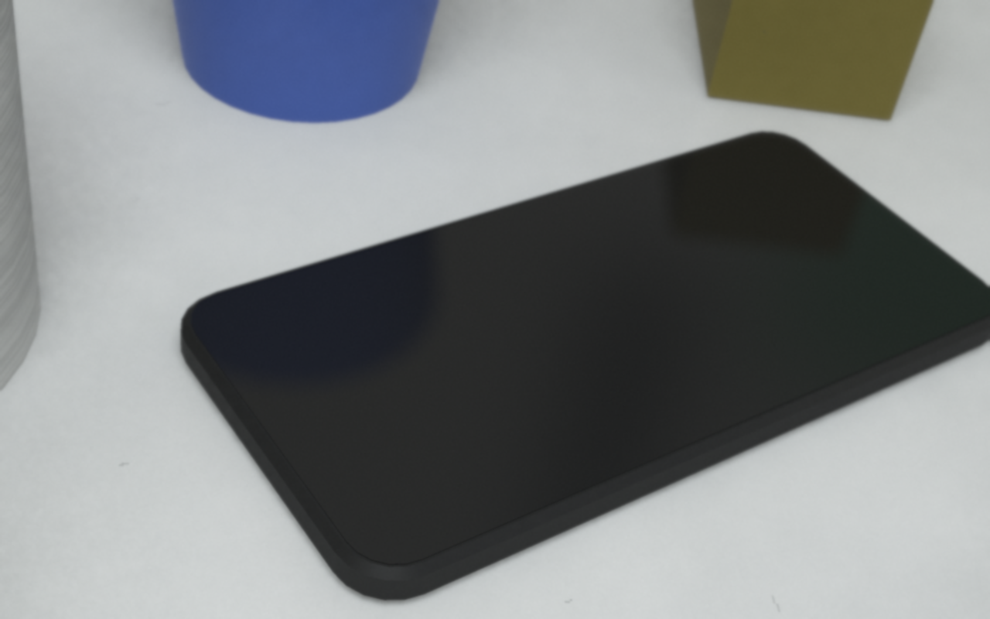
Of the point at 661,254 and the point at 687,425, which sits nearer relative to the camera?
the point at 687,425

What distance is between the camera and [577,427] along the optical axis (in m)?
0.261

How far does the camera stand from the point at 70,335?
0.273m

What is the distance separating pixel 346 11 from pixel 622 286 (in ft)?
0.285

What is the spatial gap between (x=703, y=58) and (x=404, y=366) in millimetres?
155

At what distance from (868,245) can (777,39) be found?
69mm

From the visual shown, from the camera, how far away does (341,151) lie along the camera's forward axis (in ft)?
1.087

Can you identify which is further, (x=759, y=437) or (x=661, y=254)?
(x=661, y=254)

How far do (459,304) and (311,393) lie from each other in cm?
3.9

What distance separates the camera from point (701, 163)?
332 millimetres

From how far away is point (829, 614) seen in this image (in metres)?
0.246

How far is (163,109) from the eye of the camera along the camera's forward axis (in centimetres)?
33.5

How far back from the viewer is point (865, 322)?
29.5cm

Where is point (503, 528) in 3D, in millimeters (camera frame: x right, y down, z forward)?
(1, 36, 240)

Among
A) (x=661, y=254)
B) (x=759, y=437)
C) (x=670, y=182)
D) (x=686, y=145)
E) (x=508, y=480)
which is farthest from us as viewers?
(x=686, y=145)

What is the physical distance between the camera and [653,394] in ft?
0.886

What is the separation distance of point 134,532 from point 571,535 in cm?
7.4

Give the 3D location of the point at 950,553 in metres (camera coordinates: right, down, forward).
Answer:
(0.082, 0.044, 0.260)

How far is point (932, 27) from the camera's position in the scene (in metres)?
0.418

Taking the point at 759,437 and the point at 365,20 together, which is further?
the point at 365,20

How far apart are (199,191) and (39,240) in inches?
1.43

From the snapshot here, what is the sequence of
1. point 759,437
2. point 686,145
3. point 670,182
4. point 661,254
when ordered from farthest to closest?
1. point 686,145
2. point 670,182
3. point 661,254
4. point 759,437

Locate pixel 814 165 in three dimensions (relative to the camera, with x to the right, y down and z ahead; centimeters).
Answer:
(7.4, -3.3, 33.8)
